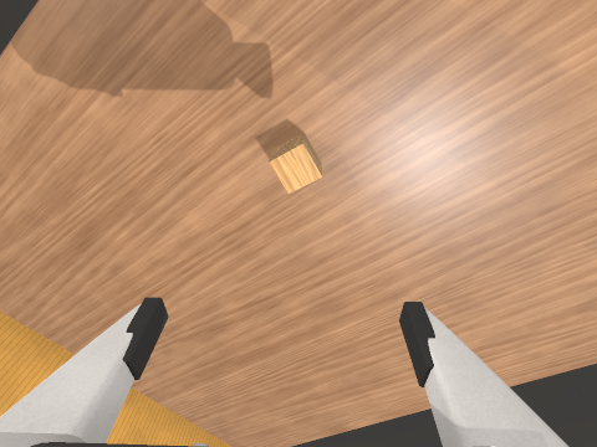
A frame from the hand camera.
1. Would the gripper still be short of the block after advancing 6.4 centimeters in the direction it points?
yes
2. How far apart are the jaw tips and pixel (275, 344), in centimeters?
34.8 centimeters
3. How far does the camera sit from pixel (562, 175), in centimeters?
29.3 centimeters
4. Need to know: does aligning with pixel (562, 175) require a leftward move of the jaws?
no
